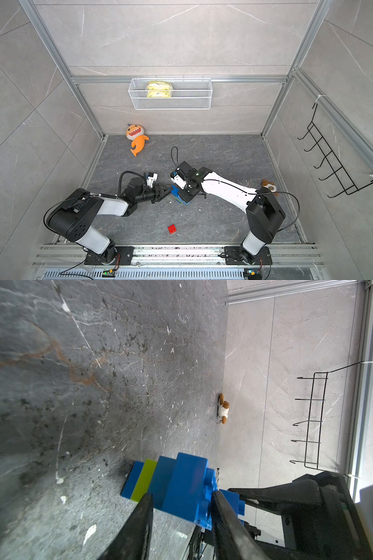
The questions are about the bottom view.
camera range to the small brown plush located at x=224, y=409: 58 cm
camera range to pixel x=124, y=297: 12 cm
camera range to pixel x=4, y=487: 7 cm
